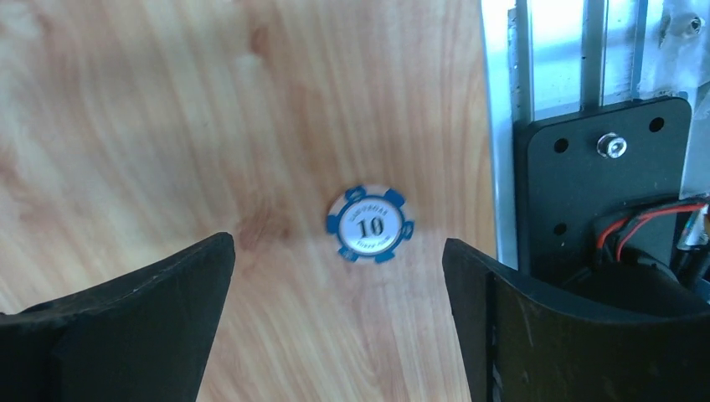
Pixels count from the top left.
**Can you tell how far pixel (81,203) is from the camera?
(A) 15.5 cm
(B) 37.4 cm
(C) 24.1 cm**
(A)

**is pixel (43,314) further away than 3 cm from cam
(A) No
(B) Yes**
(B)

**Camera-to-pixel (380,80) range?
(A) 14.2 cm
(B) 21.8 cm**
(A)

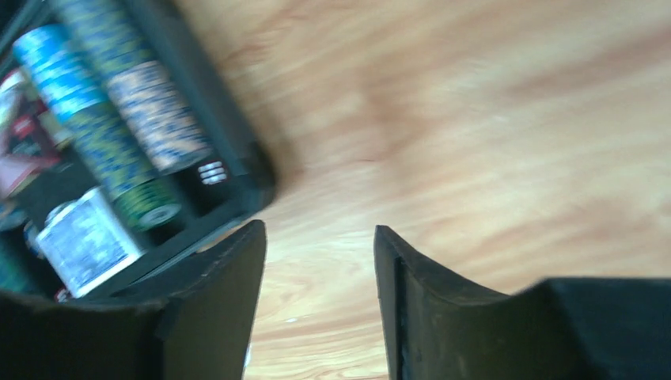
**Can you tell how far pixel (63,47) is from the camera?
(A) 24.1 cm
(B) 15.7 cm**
(A)

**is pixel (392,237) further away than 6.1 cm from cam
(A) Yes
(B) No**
(A)

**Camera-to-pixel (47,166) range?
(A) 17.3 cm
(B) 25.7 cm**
(B)

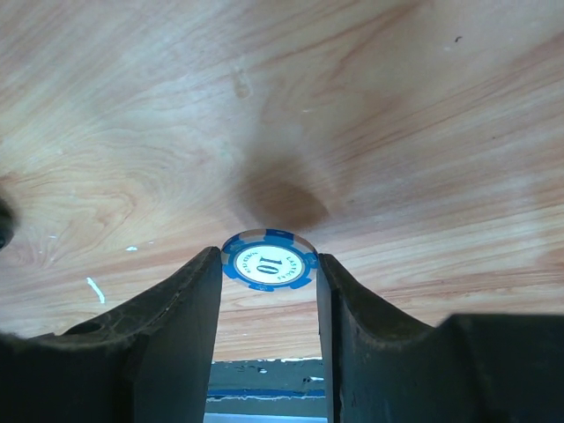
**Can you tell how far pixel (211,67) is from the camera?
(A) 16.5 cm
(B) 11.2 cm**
(B)

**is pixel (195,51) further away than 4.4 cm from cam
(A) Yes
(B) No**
(A)

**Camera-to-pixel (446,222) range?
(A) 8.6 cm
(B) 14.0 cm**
(B)

